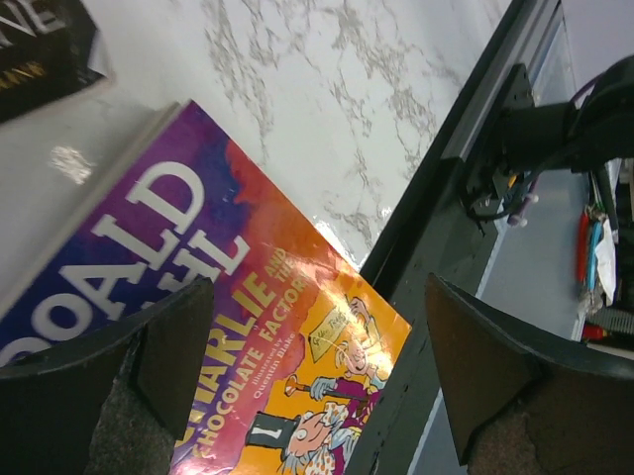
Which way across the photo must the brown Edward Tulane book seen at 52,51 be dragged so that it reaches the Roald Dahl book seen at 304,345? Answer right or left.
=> Right.
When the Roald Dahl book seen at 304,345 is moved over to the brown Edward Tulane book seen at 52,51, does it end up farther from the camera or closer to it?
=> Closer.
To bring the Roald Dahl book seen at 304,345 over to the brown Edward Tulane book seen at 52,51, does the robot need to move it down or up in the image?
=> Up.
